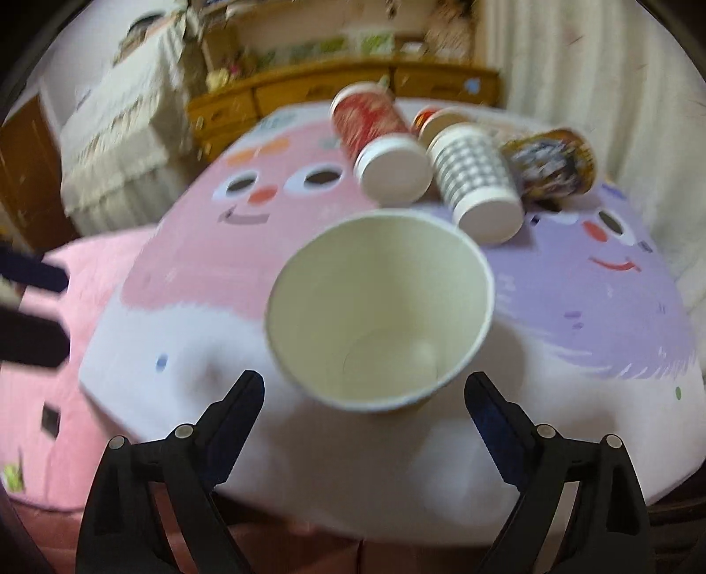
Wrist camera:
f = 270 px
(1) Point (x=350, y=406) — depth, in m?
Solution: About 0.073 m from the camera.
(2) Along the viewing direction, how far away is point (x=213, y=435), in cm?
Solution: The depth is 6.8 cm.
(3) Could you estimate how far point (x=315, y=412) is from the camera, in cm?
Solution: 14.8 cm or so.
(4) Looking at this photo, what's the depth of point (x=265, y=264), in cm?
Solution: About 21.6 cm from the camera.
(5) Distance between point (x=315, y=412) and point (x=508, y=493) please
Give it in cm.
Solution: My estimate is 12.5 cm.
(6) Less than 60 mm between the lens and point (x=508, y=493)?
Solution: Nope
